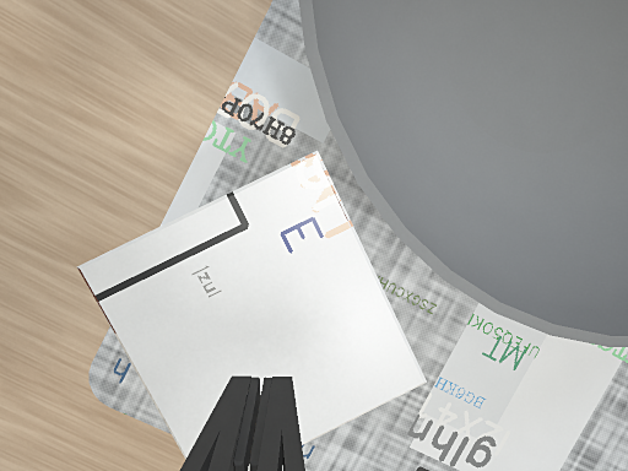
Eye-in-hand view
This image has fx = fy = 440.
Where along the depth axis is the bowl at (491, 145), counting from the camera? A rough figure will do. Reply in plain English.
=> It's about 16 cm away.
the camera and the point at (191, 103) less than 8.7 cm apart? Yes or no?
=> No
What's the as-the-crow-flies distance from the point at (325, 124) to the bowl at (491, 145)? A rough figure will do. Reply in plain English.
=> Roughly 6 cm.
In terms of distance from the camera, does the point at (91, 50) exceed the box at (256, 306)? Yes or no?
=> Yes
How much is the distance from the box at (256, 306) to the point at (472, 404)? A rough figure will do. Reply in plain English.
=> Close to 12 cm.
Find the distance between the point at (325, 124) and the camera. A rough figure will do. Reply in plain English.
=> It's roughly 16 cm from the lens.
What is the distance between the camera and the point at (509, 53)? A rough figure will do. Reply in plain English.
=> About 16 cm.
